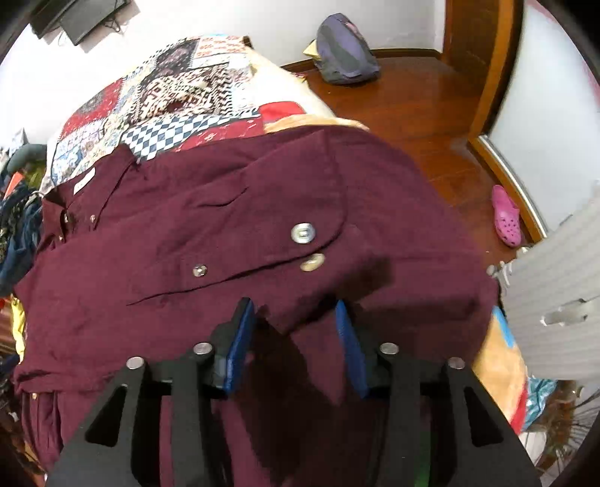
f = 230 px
pixel [209, 233] or pixel [459, 313] nearer camera = pixel [459, 313]
range offset the wooden floor at [431, 111] behind pixel [317, 127] (cm) = 63.0
